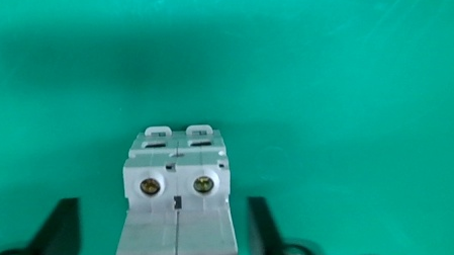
**Question:** If the goal is clearance from the green tray at (287,28), is the correct sideways move for the gripper right or left?
**Answer:** Left

**Question:** The breaker at (176,231) is fixed in place; which horizontal direction should the green tray at (287,28) be shifted to reach it?
**Answer:** Left

**Question:** Is the green tray at (287,28) located up or down from the breaker at (176,231), as seen in the picture?
**Answer:** Up

